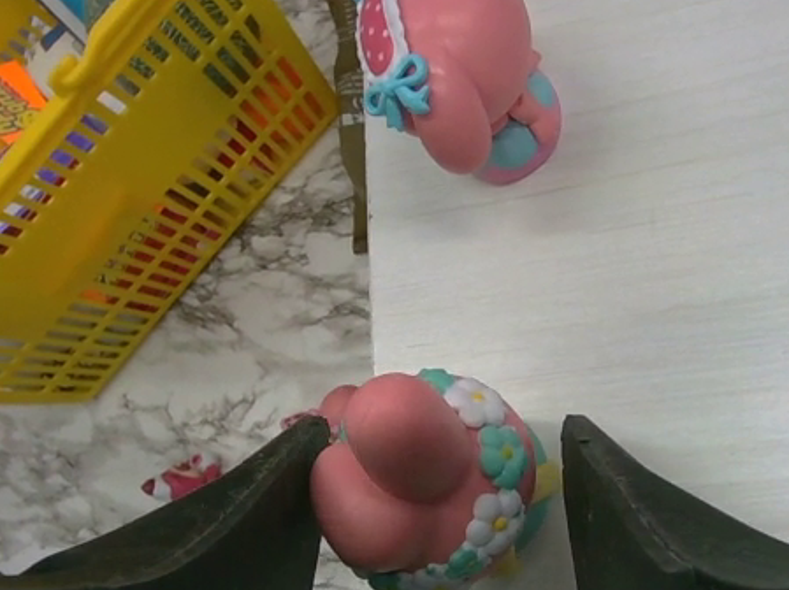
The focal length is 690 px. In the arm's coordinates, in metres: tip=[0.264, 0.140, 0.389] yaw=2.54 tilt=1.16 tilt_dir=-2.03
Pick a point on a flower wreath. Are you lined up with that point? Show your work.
Flower wreath: pixel (496, 524)
Going straight down, the gripper lands at: (444, 433)
Offset right in the picture ≈ 0.014 m
Offset up in the picture ≈ -0.020 m
Picture right, in the arm's axes = (cos(yaw), sin(yaw)) = (cos(2.54), sin(2.54)) = (-0.824, 0.566)
Picture up, in the arm's axes = (-sin(yaw), cos(yaw)) = (-0.566, -0.824)
Move = offset right × picture right + offset up × picture up = 0.014 × (-0.824, 0.566) + (-0.020) × (-0.566, -0.824) = (0.000, 0.024) m
Target = tip + move = (0.264, 0.140) + (0.000, 0.024) = (0.264, 0.164) m
Length of the move = √(0.000² + 0.024²) = 0.024 m
Lined up (within 0.02 m)? 0.024 ≥ 0.02, so no
